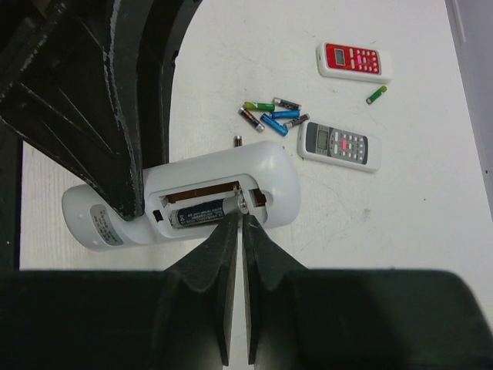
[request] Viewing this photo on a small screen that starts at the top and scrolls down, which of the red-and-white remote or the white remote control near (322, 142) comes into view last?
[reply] the white remote control
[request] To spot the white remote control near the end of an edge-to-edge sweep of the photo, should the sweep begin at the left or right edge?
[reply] left
